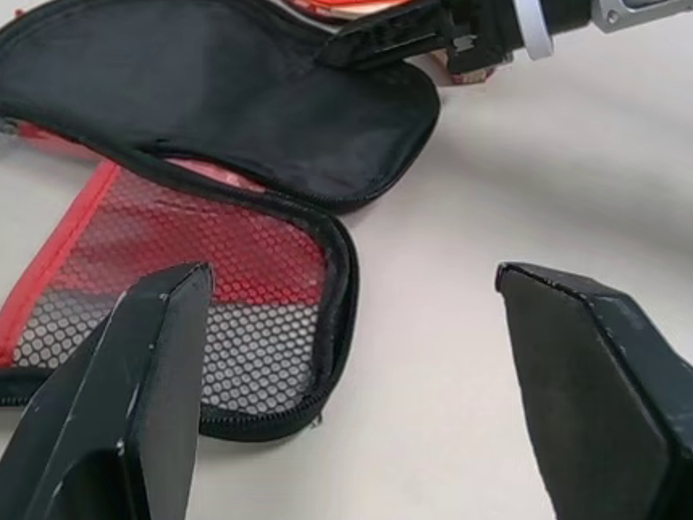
In terms of distance to the camera, between the spot at 677,512 and the spot at 424,184 the larger belongs to the spot at 424,184.
From the viewpoint of this photo, the spot at 525,362 is 10.0cm away.
Seen from the camera, the spot at 406,407 lies at a depth of 21.6cm.
Looking through the camera, the spot at 551,7 is about 29.5cm away.
The spot at 173,34 is at a depth of 38.7cm.
